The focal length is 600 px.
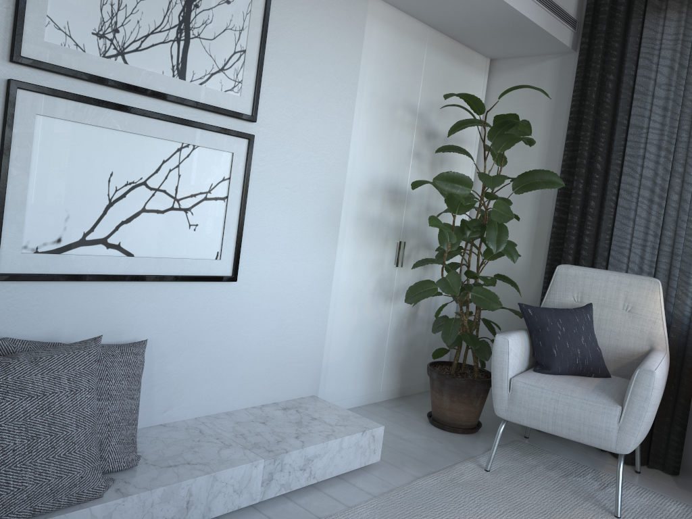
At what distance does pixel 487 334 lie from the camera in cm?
330

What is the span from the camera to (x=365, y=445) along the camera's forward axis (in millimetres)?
2180

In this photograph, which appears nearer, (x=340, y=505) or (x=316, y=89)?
(x=340, y=505)

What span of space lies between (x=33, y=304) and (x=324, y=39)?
1.40 meters

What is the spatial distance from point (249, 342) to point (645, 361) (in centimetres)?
145

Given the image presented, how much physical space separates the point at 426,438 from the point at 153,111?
176cm

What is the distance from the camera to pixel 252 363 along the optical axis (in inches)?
88.5

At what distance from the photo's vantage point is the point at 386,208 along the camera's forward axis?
2.88 meters

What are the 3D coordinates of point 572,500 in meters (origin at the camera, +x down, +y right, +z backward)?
(0.96, 0.82, -2.16)

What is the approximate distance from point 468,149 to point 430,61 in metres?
0.58

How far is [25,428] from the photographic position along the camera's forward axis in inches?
53.4

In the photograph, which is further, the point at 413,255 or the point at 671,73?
the point at 413,255

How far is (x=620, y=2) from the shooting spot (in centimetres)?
278

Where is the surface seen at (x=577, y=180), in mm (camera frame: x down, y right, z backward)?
(-263, 1100, -2846)

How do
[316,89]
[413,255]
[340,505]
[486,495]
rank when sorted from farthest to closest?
[413,255], [316,89], [486,495], [340,505]

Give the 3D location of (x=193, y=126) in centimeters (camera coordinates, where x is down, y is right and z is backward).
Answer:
(-35, -49, -192)

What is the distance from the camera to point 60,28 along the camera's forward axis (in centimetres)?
160

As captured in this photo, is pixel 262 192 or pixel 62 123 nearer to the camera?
pixel 62 123

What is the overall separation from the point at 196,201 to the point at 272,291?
494 millimetres

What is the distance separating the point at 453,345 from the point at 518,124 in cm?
103

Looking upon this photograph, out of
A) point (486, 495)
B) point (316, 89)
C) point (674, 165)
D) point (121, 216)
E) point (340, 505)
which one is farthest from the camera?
point (674, 165)

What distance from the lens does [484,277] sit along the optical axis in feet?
8.76

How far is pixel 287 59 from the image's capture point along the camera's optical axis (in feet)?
7.20
